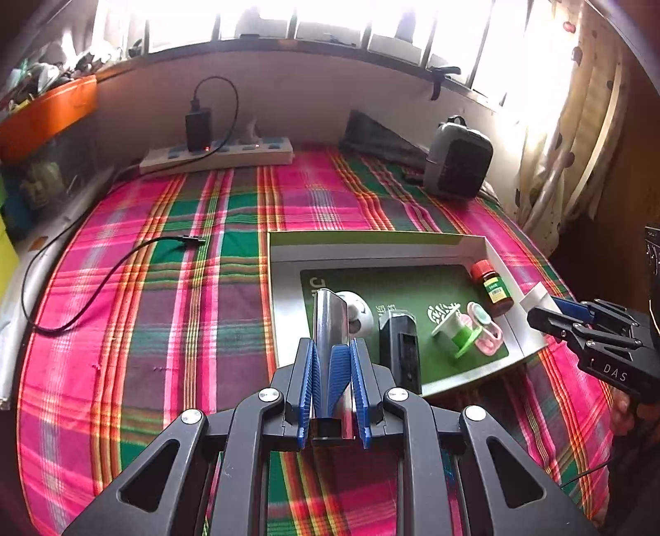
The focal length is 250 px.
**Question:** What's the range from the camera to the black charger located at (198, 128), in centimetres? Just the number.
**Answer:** 30

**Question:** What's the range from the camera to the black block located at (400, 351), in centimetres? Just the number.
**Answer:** 16

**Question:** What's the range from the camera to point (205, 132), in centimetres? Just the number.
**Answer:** 32

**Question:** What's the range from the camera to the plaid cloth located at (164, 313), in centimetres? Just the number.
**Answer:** 17

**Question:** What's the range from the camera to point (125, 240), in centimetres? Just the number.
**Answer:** 21

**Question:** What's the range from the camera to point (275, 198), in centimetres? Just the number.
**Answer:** 29

